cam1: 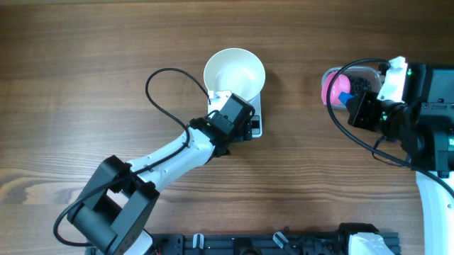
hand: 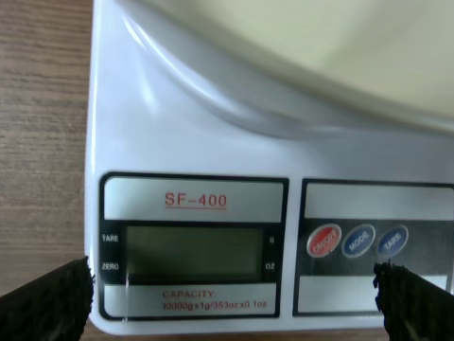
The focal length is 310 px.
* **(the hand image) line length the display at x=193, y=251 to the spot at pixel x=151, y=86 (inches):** 2.4
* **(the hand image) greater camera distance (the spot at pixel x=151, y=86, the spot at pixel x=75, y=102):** spot at pixel x=75, y=102
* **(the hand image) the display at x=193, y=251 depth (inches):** 4.5
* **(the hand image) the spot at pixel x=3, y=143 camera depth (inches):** 5.1
